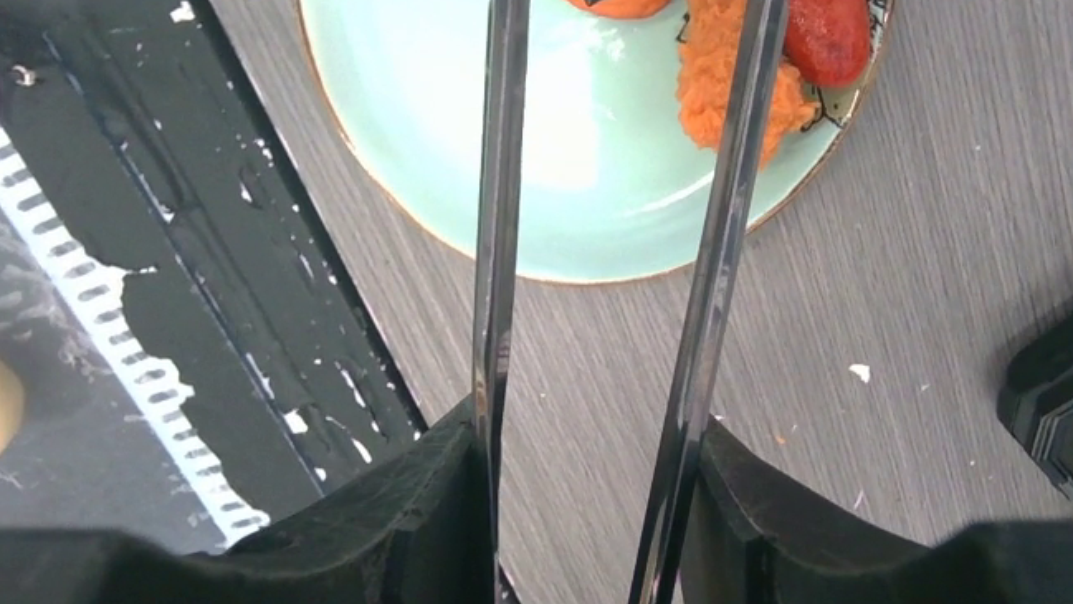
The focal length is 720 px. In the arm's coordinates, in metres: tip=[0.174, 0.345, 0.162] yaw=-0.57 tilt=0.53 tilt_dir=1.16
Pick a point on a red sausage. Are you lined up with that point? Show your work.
Red sausage: pixel (825, 33)
Where the gripper would land: (617, 260)
Offset right in the image: about 0.063 m
Offset up in the image: about 0.078 m
Image right, in the arm's axes = (cos(yaw), sin(yaw)) = (cos(-0.57), sin(-0.57)) = (0.842, -0.540)
Image up, in the arm's axes = (-sin(yaw), cos(yaw)) = (0.540, 0.842)
Move = offset right * image right + offset up * image up = 0.063 * (0.842, -0.540) + 0.078 * (0.540, 0.842) = (0.095, 0.032) m
New position = tip + move = (0.174, 0.345) + (0.095, 0.032) = (0.269, 0.377) m
Distance to move = sqrt(0.095^2 + 0.032^2) = 0.100 m
Lined up (within 0.02 m)? 0.100 >= 0.02, so no
